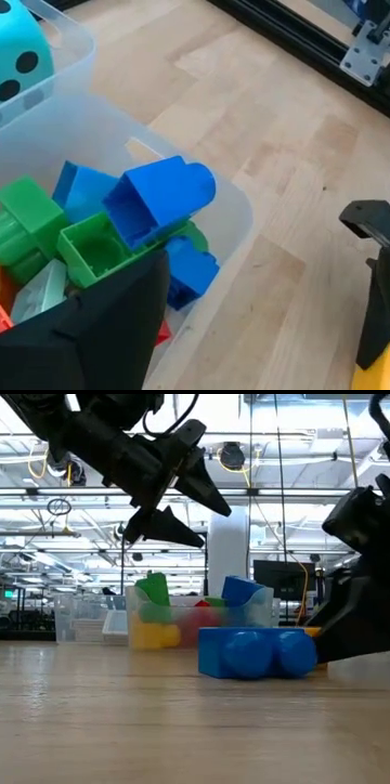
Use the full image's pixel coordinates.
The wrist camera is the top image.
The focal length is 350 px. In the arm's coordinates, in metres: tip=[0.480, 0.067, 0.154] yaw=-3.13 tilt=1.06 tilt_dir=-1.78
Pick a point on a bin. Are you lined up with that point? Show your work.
Bin: pixel (213, 221)
Going straight down, the gripper lands at: (167, 368)
Error right in the picture ≈ 0.023 m
Error up in the picture ≈ 0.114 m
Picture right, in the arm's axes = (cos(yaw), sin(yaw)) = (cos(-3.13), sin(-3.13)) = (-1.000, -0.012)
Picture up, in the arm's axes = (-sin(yaw), cos(yaw)) = (0.012, -1.000)
Move = error right × picture right + error up × picture up = 0.023 × (-1.000, -0.012) + 0.114 × (0.012, -1.000) = (-0.022, -0.114) m
Goal = tip + move = (0.480, 0.067) + (-0.022, -0.114) = (0.458, -0.047) m
Length of the move = √((-0.022)² + (-0.114)²) = 0.116 m
Lined up (within 0.02 m)? 0.116 ≥ 0.02, so no
